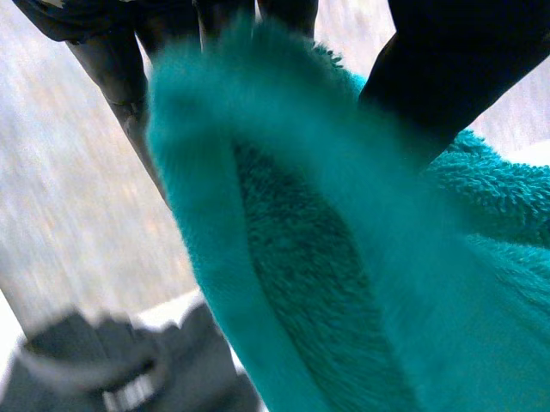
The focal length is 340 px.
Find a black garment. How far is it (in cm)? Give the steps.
Position in the image: (186, 366)
Edges: (18, 358), (230, 358)
Size in the image = 230 - 18 = 212 px
Real size ≈ 21.7 cm
Depth = focal length · real size / size in the image = 340 · 21.7 / 212 = 34.8 cm
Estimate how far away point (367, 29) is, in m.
0.679
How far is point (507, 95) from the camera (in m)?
0.791
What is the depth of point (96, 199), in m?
0.579
